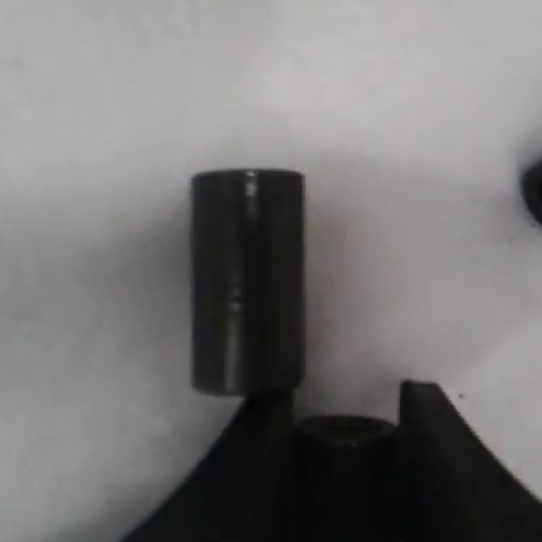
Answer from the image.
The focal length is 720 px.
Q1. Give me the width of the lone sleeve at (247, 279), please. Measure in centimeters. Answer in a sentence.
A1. The real width of the lone sleeve at (247, 279) is roughly 1.7 cm.

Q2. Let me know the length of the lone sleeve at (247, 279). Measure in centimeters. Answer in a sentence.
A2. The span of the lone sleeve at (247, 279) along its longest direction is 3.3 cm.

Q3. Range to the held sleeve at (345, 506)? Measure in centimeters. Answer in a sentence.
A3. From where the picture was taken, the held sleeve at (345, 506) is about 10.3 cm away.

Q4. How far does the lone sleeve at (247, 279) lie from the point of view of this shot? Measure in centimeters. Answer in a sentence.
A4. The z-distance from the camera to the lone sleeve at (247, 279) is 10.5 cm.

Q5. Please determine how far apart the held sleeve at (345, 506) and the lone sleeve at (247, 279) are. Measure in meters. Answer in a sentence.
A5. The lone sleeve at (247, 279) lies at a distance from the held sleeve at (345, 506) of about 0.035 m.

